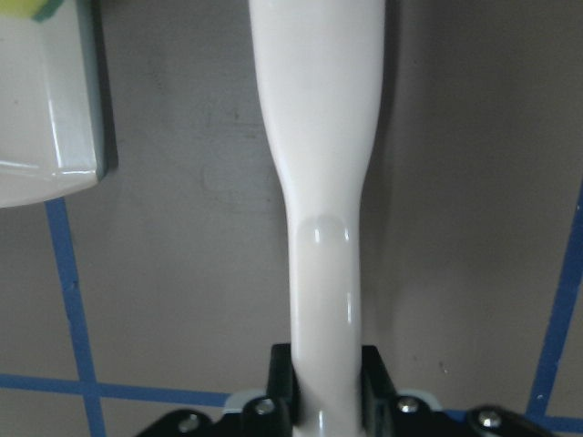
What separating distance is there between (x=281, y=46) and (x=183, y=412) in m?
0.103

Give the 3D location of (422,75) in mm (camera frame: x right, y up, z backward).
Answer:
(50, 56, -166)

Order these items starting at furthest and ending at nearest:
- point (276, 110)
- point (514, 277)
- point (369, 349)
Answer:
point (514, 277) → point (369, 349) → point (276, 110)

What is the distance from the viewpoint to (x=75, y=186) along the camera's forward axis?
0.628 ft

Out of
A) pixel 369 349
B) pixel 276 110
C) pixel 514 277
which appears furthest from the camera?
pixel 514 277

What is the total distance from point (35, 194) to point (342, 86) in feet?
0.502

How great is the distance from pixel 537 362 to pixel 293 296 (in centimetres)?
14.4

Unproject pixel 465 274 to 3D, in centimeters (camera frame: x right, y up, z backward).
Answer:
(7.7, -2.7, -19.3)

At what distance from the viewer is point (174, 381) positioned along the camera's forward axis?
227 millimetres

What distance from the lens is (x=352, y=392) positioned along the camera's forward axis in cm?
13.6

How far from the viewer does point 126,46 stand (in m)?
0.173

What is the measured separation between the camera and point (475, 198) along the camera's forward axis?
18.1 centimetres

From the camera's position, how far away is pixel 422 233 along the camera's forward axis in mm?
188

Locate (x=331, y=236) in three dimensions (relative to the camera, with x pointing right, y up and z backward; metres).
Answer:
(0.011, -0.006, -0.130)

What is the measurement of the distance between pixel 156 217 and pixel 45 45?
0.085 m

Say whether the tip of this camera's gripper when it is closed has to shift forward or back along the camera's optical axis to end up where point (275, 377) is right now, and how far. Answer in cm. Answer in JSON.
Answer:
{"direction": "back", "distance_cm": 2.7}

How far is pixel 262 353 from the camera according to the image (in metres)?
0.217

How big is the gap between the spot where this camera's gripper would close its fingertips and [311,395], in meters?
0.026

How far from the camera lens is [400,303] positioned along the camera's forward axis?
20.0 centimetres

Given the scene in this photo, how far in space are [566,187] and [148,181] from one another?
181mm

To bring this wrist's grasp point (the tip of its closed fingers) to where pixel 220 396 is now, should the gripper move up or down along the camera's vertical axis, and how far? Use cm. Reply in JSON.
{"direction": "down", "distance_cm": 3.8}

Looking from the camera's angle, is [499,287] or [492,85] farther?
[499,287]

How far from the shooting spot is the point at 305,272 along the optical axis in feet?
0.432

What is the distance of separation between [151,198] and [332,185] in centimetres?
10.3

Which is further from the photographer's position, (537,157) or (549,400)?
(549,400)

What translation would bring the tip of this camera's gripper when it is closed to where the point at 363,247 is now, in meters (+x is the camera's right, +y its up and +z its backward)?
(0.020, 0.046, -0.033)
